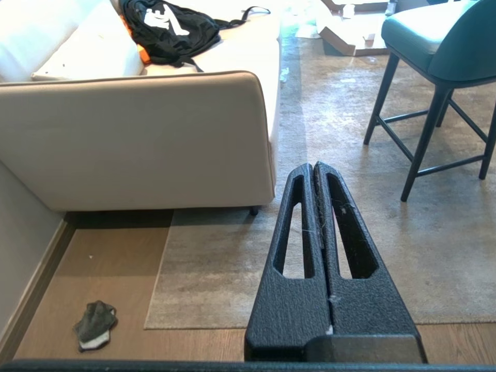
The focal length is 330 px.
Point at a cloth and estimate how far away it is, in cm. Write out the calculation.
Location: (94, 324)
Opposite edges: (79, 320), (110, 334)
Span in pixels = √((110 - 79)² + (334 - 320)²) = 34 px
Actual span ≈ 11.3 cm
Depth = focal length × actual span / span in pixels = 330 × 11.3 / 34 = 109.7 cm
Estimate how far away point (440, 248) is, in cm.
122.9
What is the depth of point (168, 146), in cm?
99.5
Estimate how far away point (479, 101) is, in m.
1.771
